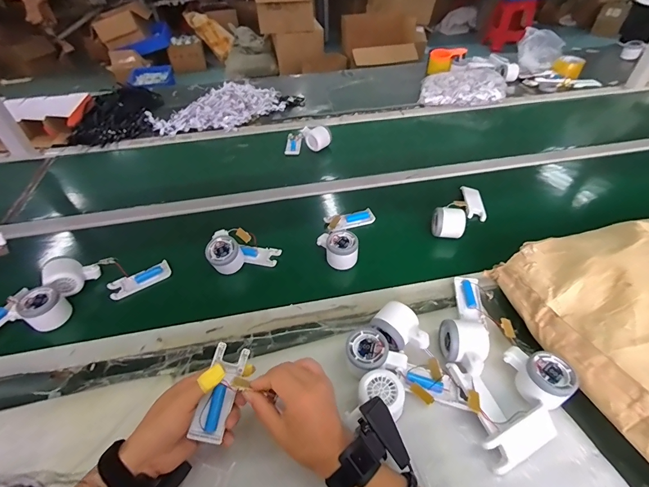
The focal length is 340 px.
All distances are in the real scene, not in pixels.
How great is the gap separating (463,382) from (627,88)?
1338mm

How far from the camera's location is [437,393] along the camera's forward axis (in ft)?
1.508

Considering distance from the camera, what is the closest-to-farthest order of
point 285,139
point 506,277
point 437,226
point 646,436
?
1. point 646,436
2. point 506,277
3. point 437,226
4. point 285,139

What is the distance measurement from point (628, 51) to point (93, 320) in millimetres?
1987

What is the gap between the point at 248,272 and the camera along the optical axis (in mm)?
645

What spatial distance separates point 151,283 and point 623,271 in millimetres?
759

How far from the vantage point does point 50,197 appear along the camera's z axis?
0.840 metres

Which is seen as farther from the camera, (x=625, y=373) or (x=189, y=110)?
(x=189, y=110)

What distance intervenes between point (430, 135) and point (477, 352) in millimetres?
737

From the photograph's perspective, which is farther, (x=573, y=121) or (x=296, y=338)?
(x=573, y=121)

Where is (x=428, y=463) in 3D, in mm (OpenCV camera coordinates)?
(127, 269, 415)

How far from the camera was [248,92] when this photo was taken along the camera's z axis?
1.127 metres

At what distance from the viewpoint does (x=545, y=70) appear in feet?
4.109

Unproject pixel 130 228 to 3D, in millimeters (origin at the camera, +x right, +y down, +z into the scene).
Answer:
(-430, -33, 753)

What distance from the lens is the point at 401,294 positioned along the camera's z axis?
59.2cm

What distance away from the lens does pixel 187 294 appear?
0.619 m

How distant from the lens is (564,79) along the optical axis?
3.904ft

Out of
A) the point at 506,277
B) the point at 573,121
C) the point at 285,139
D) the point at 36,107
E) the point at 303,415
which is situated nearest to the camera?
the point at 303,415

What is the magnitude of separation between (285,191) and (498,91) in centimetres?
77.7

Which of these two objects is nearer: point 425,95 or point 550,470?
point 550,470

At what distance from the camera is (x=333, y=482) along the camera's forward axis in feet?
1.111

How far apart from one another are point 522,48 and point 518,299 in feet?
3.910

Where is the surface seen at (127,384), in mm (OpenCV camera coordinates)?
(-286, 205, 493)
